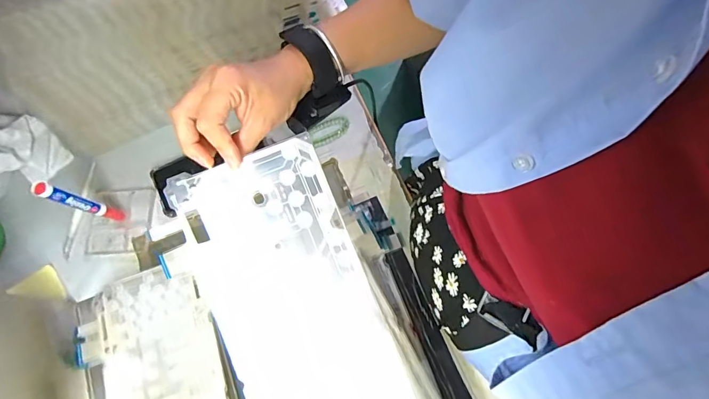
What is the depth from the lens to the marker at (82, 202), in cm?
49.8
